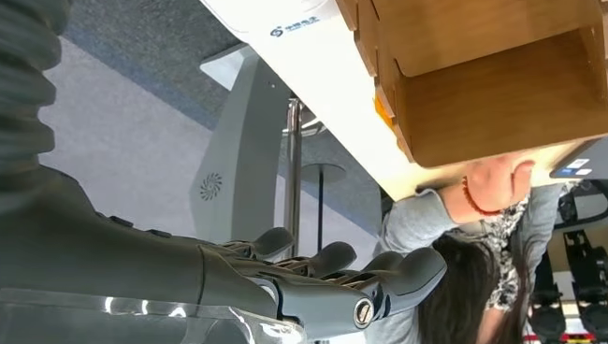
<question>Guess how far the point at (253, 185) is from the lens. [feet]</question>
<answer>4.3</answer>
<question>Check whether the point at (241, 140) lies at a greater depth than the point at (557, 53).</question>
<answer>Yes.</answer>
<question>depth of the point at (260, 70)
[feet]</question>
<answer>4.8</answer>
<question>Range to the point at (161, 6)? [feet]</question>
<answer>4.4</answer>
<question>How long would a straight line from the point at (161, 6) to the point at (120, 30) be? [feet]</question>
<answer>0.7</answer>
